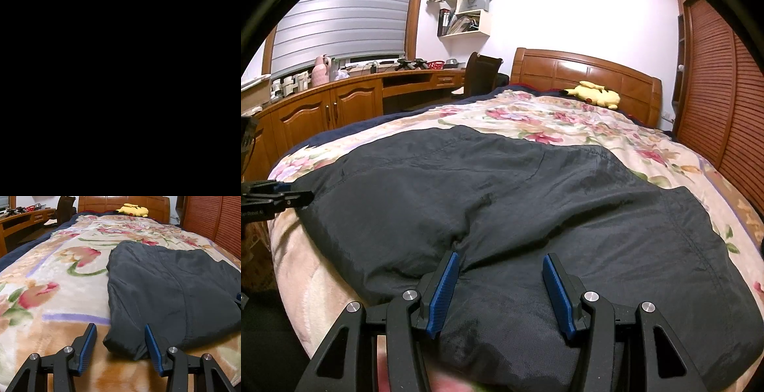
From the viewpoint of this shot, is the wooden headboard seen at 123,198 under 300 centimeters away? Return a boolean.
True
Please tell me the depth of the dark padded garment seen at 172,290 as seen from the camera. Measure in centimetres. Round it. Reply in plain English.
The depth is 13 centimeters.
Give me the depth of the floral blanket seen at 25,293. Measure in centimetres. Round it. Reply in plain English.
The depth is 18 centimeters.
